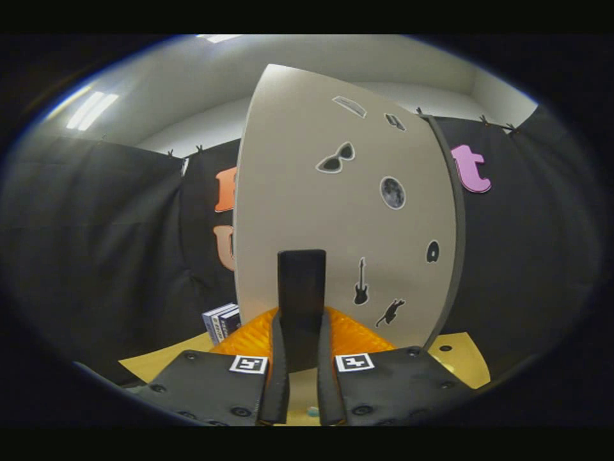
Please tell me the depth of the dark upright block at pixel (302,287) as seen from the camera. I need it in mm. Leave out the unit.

119

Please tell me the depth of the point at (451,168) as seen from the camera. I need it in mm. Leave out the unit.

317

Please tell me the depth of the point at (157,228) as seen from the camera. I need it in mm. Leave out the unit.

1048

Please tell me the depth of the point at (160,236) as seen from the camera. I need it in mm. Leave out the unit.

1064

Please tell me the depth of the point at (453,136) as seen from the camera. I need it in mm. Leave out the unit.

696

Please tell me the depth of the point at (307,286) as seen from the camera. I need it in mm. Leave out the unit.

119

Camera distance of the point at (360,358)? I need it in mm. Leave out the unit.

68

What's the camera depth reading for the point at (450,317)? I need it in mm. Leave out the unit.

704

